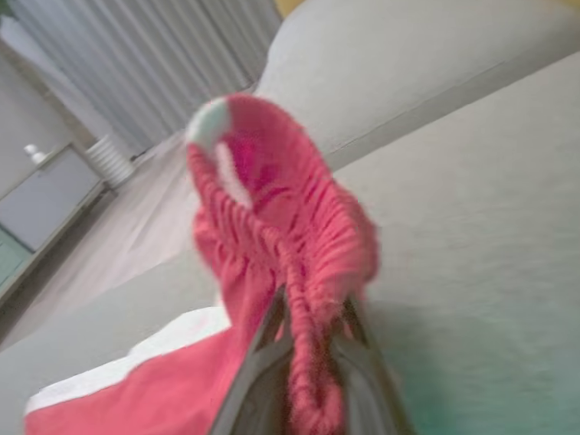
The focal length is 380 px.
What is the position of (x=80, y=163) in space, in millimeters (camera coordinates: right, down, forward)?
(-1516, -385, 2873)

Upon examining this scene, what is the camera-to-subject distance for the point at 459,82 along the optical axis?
0.448 meters

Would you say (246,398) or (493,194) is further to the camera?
(493,194)

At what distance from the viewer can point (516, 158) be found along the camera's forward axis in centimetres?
21.2

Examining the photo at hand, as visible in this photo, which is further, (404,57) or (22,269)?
(22,269)

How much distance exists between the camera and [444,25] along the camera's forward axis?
0.552 m

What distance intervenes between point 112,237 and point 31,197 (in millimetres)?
632

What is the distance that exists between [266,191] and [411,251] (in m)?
0.100

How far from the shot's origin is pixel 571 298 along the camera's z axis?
131 mm

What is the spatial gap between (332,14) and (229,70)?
257.7cm

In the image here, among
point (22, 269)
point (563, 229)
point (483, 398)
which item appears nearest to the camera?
point (483, 398)

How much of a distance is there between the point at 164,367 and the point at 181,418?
41mm

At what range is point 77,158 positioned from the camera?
286.9cm

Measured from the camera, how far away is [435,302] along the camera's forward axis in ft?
0.527

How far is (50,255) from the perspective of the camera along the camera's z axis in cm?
271.5

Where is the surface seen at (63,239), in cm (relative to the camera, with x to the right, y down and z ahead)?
(-167.6, 16.7, 287.5)

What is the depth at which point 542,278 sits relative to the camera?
14.3cm

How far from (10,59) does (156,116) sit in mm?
1205

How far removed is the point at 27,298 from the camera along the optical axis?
7.290 ft

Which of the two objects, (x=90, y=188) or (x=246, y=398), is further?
(x=90, y=188)

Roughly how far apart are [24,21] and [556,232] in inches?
173.66

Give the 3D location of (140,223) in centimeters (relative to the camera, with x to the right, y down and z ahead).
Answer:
(-80.2, 3.6, 208.6)

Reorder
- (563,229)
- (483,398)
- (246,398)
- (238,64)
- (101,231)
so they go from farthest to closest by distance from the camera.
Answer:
(238,64) > (101,231) > (563,229) > (483,398) > (246,398)
